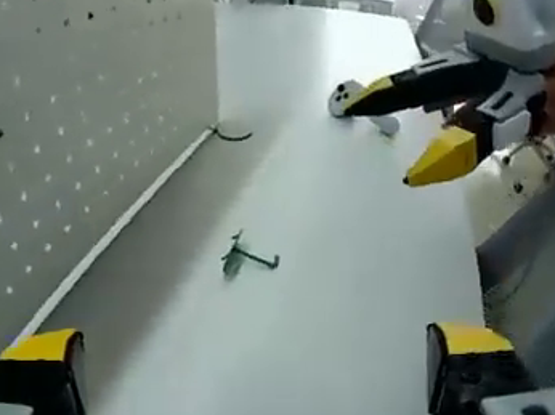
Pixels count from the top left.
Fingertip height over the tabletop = 12 centimetres.
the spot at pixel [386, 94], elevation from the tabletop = 14 centimetres.
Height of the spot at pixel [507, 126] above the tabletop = 16 centimetres.
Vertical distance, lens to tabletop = 23 centimetres.
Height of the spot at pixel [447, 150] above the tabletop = 14 centimetres.
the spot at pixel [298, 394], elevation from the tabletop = 0 centimetres.
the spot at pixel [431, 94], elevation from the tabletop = 14 centimetres.
